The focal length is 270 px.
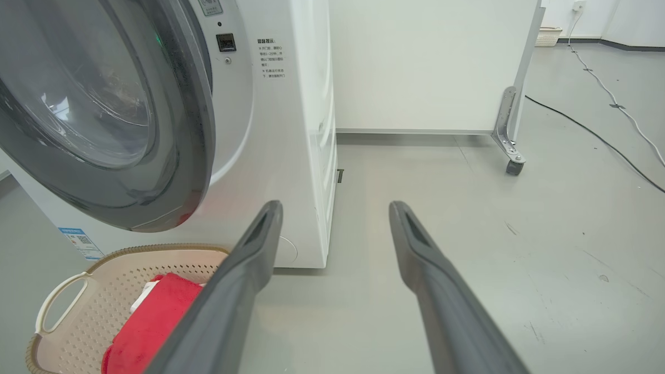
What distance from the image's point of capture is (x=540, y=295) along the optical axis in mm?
529

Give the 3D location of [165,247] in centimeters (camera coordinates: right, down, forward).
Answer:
(-29.8, 10.8, 48.1)

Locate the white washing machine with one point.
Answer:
(286, 124)

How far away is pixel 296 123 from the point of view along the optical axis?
1.191 feet

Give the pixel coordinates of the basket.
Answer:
(59, 318)

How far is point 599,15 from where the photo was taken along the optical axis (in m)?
2.325

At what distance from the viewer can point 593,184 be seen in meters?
0.798

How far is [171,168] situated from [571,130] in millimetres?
1371

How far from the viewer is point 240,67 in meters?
0.337

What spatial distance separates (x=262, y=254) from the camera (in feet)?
0.267

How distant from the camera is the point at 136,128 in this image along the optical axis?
424 millimetres

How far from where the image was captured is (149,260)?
48.8cm

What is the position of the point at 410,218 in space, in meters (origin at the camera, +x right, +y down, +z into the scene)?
(0.026, 0.011, 0.094)

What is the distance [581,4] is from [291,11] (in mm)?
3290

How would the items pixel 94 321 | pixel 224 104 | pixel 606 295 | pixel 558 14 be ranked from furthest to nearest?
pixel 558 14, pixel 606 295, pixel 94 321, pixel 224 104

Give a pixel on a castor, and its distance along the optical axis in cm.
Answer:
[511,165], 83.8 cm

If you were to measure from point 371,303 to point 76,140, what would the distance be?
1.880 feet

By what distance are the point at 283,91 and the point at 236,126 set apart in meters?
0.096

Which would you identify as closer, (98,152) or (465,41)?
(98,152)

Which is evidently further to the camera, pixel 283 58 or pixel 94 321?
pixel 94 321
